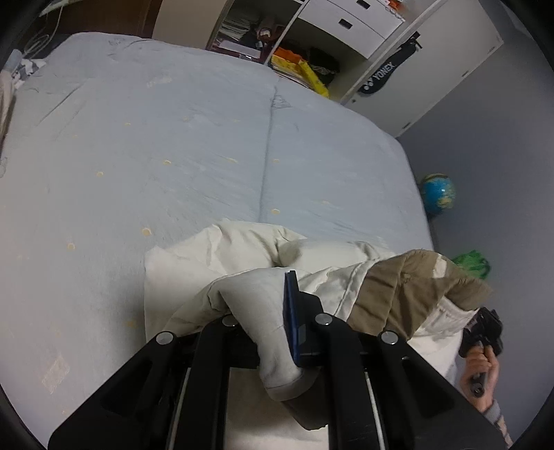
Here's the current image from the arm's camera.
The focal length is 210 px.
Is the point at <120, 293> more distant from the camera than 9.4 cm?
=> yes
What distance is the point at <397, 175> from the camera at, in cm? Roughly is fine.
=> 68 cm
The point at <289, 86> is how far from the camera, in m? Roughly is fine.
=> 0.58 m
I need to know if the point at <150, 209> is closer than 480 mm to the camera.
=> yes
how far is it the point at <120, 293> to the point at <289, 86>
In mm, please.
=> 694 mm
